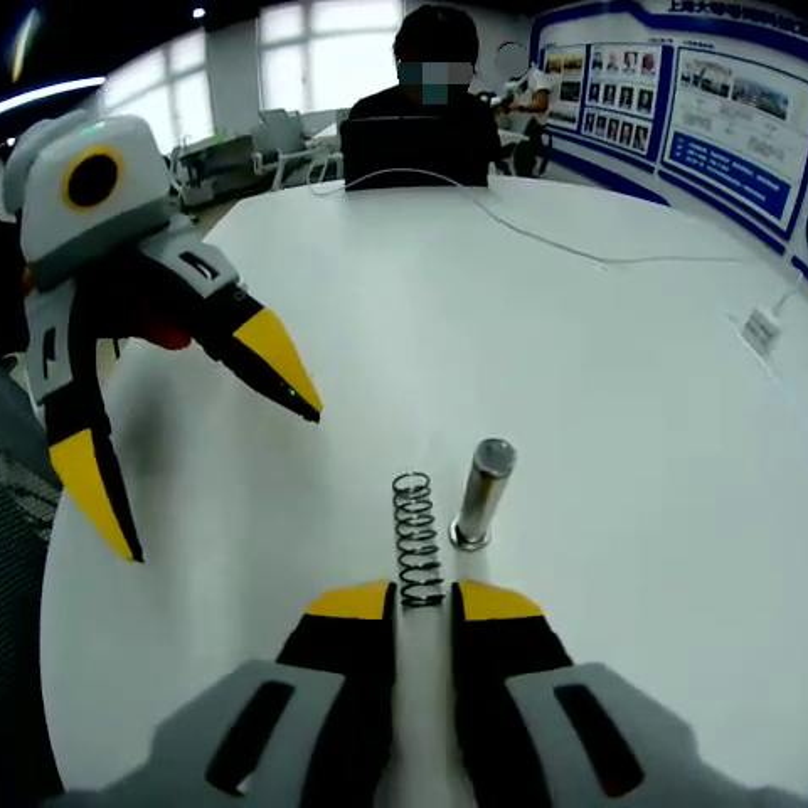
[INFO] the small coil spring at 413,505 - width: 1.7 centimeters
